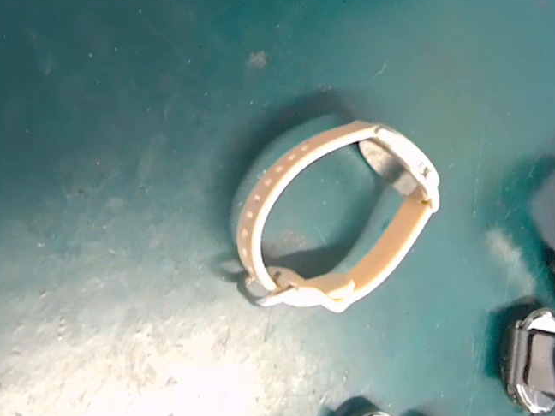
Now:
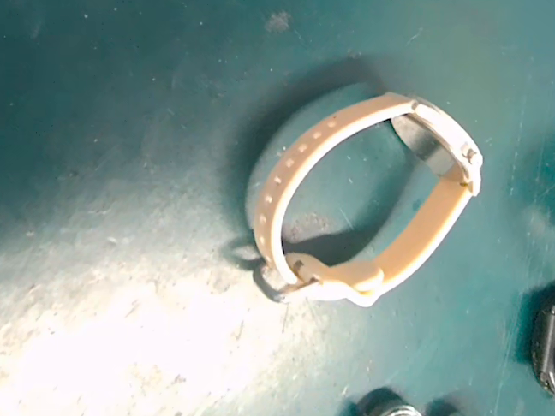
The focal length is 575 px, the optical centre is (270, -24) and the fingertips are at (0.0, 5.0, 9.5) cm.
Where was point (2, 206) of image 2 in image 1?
[17, 221]
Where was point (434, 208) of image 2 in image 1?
[400, 225]
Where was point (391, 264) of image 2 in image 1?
[362, 276]
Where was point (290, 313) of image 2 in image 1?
[272, 323]
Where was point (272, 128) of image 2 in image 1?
[253, 153]
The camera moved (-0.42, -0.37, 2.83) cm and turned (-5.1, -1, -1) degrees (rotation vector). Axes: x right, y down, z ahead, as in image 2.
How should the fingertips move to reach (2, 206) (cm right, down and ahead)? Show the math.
In image 1: (17, 221)
Lens distortion: small
Without the rotation = (17, 221) rotated by (5.1, 1, 1) degrees = (33, 157)
Disparity in y = 157 - 206 = -49 px
Pixels from centre = 157 - (-24) = 181 px
Depth = (focal length * move down - pixels from centre * move ahead) / disparity = (575 * (-0.37) - 181 * 2.83) / (-49) = (-212.75 - 512.23) / (-49) = -724.98 / (-49) = 14.8 cm
Right of the camera: about -6.9 cm
Down from the camera: about 5.5 cm
From the fingertips = (right, down, depth) - fingertips = (-6.9, 5.5, 14.8) - (0.0, 5.0, 9.5) = (-6.9, 0.5, 5.3) cm
If I closed now, would that point be between the fingertips? no
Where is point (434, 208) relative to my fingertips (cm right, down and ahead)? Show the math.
In image 1: (400, 225)
Lens distortion: small
Without the rotation = (400, 225) rotated by (5.1, 1, 1) degrees = (402, 169)
Disparity in y = 169 - 208 = -39 px
Pixels from centre = 169 - (-24) = 193 px
Depth = (focal length * move down - pixels from centre * move ahead) / disparity = (575 * (-0.37) - 193 * 2.83) / (-39) = (-212.75 - 546.19) / (-39) = -758.94 / (-39) = 19.5 cm
Right of the camera: about 5.6 cm
Down from the camera: about 7.3 cm
From the fingertips = (right, down, depth) - fingertips = (5.6, 7.3, 19.5) - (0.0, 5.0, 9.5) = (5.6, 2.3, 10.0) cm
If I closed now, would that point be between the fingertips? no
